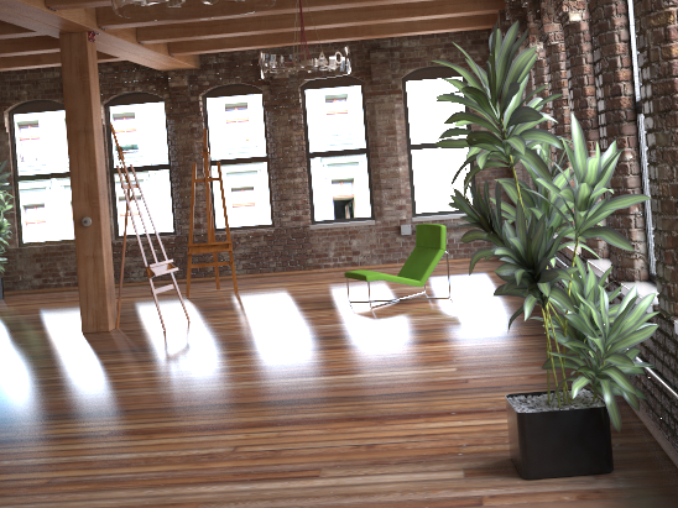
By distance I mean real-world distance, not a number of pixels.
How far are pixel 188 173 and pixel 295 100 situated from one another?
74.7 inches

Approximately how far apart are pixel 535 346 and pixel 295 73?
337cm

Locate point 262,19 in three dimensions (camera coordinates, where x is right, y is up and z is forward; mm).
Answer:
(-872, 2687, 12385)

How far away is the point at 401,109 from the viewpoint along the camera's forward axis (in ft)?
51.6

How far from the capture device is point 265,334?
10.3 m

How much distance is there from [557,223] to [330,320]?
565cm

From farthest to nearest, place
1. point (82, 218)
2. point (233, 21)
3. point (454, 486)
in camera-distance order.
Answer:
1. point (233, 21)
2. point (82, 218)
3. point (454, 486)

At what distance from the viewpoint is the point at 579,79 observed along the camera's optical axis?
7767 mm

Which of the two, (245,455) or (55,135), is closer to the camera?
(245,455)

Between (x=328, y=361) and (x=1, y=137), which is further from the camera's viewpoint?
(x=1, y=137)

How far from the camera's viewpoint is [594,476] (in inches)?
199

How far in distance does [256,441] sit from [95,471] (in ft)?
2.91

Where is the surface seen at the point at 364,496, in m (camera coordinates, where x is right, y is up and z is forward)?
(0.12, -1.09, 5.05)

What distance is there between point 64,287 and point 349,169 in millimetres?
4548

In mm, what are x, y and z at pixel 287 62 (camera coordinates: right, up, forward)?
(-435, 1620, 9176)

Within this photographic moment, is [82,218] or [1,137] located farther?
[1,137]

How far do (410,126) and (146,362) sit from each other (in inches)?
302

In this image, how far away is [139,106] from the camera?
53.2ft

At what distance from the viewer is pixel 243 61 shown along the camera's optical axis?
622 inches

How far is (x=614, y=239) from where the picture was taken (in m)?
4.73

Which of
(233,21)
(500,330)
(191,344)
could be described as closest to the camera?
(500,330)

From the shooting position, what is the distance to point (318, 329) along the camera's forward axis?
406 inches

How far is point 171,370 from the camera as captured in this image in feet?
28.7
